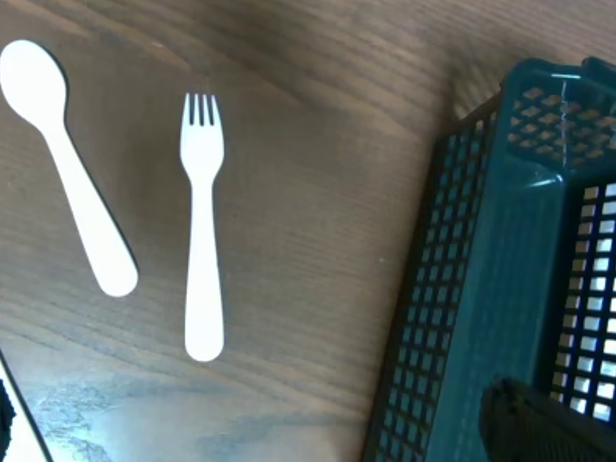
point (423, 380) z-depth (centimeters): 27.4
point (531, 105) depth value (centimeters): 29.7
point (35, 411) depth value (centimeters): 25.9
